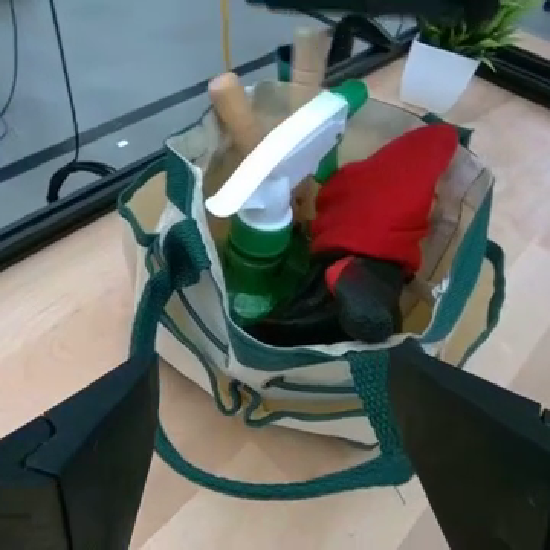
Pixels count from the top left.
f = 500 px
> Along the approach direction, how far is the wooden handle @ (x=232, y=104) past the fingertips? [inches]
Something like 6.3 inches.
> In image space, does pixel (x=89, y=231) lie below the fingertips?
No.
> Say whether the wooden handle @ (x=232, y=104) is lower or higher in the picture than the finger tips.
The wooden handle @ (x=232, y=104) is higher in the picture.
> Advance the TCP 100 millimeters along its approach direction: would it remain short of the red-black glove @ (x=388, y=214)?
Yes
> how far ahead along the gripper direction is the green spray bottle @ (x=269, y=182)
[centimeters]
It's 12.6 centimeters.
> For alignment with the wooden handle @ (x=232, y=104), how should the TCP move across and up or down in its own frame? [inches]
You'd move 0.2 inches left and 2.1 inches up.
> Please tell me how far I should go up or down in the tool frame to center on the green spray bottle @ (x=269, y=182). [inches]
Move 0.8 inches up.
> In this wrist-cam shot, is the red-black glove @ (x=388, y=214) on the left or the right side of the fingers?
Right for the red-black glove @ (x=388, y=214).
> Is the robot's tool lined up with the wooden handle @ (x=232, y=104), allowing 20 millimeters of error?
No
